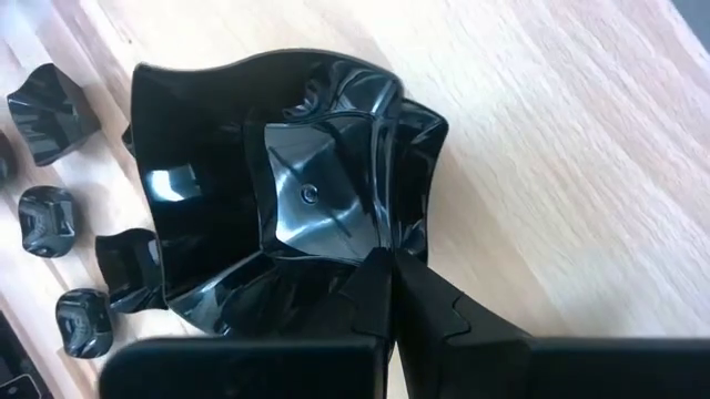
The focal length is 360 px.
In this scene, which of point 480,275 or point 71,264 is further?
point 71,264

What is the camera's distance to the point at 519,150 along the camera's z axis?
289 millimetres

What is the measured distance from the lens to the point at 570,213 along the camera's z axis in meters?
0.285

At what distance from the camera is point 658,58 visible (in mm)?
257

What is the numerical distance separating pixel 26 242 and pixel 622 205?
60.6 cm

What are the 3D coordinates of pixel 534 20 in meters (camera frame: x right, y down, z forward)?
(0.143, -0.143, 0.275)

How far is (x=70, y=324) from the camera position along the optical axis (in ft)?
1.428

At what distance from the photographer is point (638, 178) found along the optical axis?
0.884 feet

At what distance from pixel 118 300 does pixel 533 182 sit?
43.4cm

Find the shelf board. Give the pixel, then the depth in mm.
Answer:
(555,166), 284 mm

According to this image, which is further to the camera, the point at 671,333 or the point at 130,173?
the point at 130,173

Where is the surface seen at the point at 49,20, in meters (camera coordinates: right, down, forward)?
(-0.339, -0.210, 0.403)

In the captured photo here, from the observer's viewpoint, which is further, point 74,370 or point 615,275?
point 74,370

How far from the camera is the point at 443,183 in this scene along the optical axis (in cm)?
31.0

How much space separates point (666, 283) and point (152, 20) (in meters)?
0.521

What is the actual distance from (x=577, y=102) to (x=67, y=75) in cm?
50.6

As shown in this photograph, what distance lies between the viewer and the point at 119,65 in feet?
1.266

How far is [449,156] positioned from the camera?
0.306 meters
